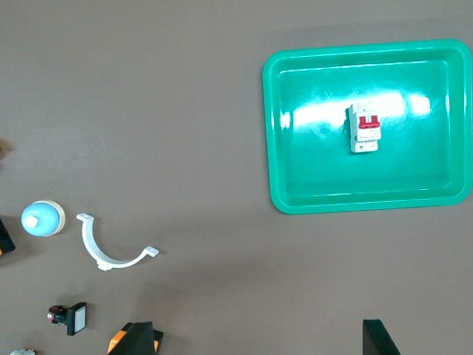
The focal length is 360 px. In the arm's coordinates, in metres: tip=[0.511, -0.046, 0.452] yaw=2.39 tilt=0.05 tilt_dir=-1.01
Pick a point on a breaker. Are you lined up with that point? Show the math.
Breaker: pixel (364, 128)
Where the gripper would land: (285, 206)
Error right in the image ≈ 0.123 m
Error up in the image ≈ 0.123 m
Image right, in the arm's axes = (cos(yaw), sin(yaw)) = (cos(2.39), sin(2.39)) = (-0.731, 0.683)
Image up, in the arm's axes = (-sin(yaw), cos(yaw)) = (-0.683, -0.731)
Move = error right * image right + error up * image up = 0.123 * (-0.731, 0.683) + 0.123 * (-0.683, -0.731) = (-0.174, -0.006) m
New position = tip + move = (0.511, -0.046) + (-0.174, -0.006) = (0.337, -0.052) m
Length of the move = sqrt((-0.174)^2 + (-0.006)^2) = 0.174 m
Lined up (within 0.02 m)? 0.174 >= 0.02, so no
